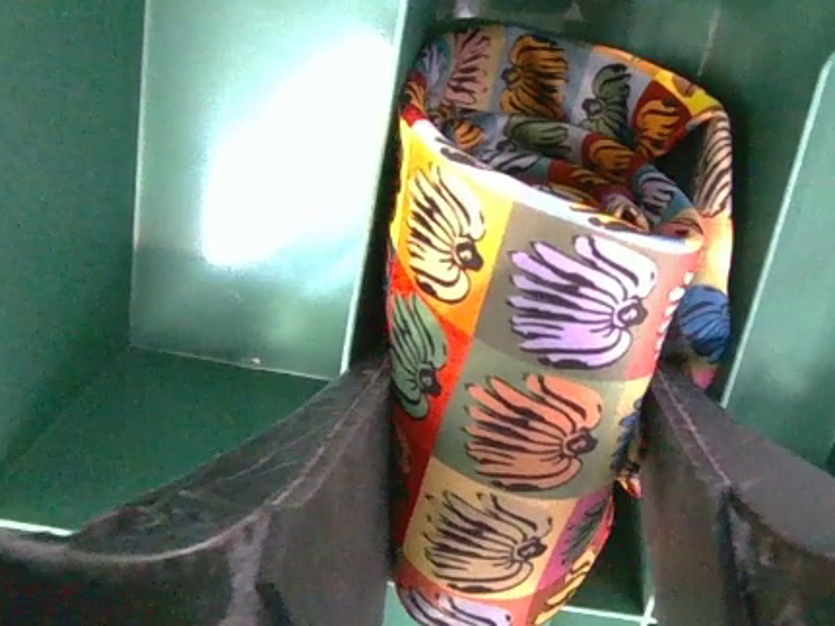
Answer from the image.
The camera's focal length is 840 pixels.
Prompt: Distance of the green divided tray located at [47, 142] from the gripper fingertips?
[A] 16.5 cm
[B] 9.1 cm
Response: B

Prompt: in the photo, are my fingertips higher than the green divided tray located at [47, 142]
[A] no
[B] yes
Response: A

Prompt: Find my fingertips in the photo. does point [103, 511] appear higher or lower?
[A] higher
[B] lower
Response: B

